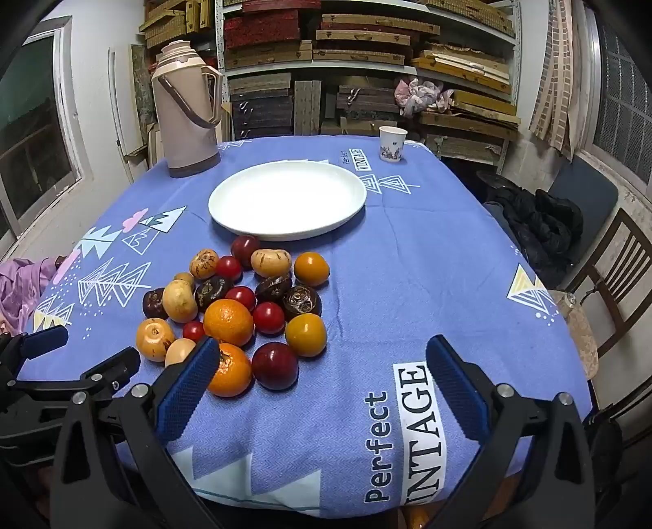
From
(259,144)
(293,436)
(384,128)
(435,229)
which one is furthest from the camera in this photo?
(259,144)

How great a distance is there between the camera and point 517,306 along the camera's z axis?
24.7 centimetres

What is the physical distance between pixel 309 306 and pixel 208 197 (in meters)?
0.357

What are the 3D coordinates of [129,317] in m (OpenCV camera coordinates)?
(-0.245, 0.063, 0.244)

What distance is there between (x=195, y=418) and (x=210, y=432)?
0.020 meters

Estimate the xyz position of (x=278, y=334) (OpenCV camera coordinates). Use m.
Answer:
(-0.043, 0.066, 0.239)

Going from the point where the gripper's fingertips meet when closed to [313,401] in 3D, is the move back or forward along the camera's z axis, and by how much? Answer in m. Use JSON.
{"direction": "forward", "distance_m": 0.058}

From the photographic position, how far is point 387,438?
15.8cm

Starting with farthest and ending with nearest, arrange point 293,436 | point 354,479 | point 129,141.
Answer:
point 129,141, point 293,436, point 354,479

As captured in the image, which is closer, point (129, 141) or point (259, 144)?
point (259, 144)

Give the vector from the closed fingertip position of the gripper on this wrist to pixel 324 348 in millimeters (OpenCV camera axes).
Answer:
(1, 40, 98)

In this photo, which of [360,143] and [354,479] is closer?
[354,479]

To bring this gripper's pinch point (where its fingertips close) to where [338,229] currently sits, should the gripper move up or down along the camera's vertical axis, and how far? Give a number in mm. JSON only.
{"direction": "up", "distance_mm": 93}

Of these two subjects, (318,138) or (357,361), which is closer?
(357,361)

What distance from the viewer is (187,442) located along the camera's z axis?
14.9 cm

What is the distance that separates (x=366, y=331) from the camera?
239 mm

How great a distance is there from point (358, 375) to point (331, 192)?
329 mm

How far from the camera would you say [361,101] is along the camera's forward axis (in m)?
1.247

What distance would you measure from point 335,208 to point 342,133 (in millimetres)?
1237

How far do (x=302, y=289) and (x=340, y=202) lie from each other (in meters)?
0.211

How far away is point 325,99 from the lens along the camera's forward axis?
140.7 centimetres

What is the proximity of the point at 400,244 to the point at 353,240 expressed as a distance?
0.067 m

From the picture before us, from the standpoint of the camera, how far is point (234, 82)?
3.821 feet

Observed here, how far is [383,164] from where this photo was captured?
0.568 metres

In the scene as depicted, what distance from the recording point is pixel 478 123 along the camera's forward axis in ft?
3.703

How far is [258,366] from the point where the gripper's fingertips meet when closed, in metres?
0.086

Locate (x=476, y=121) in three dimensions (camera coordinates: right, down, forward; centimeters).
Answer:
(94.3, -89.7, 112.5)
